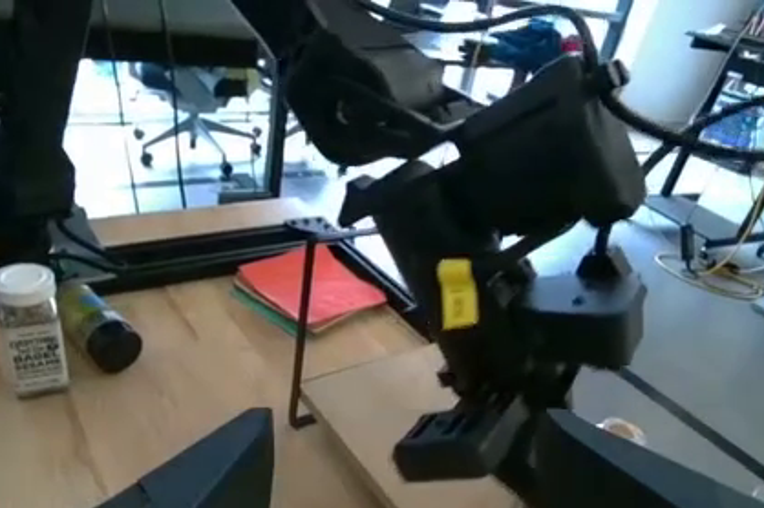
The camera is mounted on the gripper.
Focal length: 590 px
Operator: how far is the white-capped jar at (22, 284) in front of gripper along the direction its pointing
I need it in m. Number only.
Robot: 0.340
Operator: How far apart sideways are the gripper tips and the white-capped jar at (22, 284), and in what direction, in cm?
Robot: 26.5 to the left
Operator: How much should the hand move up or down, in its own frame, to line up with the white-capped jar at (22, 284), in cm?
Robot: 7.0 down
